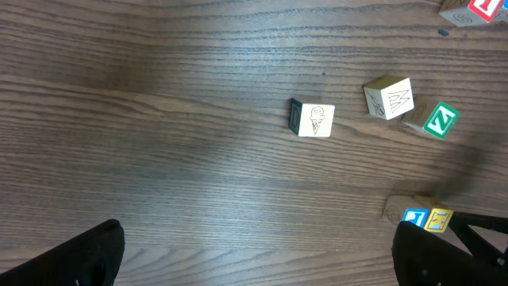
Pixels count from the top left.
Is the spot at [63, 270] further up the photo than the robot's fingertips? no
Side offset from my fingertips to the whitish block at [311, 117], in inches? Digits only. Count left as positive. -2.0
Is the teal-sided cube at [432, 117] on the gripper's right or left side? right
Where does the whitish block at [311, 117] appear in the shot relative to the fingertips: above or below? above
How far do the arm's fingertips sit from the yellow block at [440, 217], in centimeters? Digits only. 28.8
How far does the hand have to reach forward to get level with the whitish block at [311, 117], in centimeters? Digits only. 14.0
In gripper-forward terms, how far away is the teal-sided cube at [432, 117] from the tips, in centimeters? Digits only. 16.1
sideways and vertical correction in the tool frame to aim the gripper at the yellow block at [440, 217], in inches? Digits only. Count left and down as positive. (-8.2, 5.0)
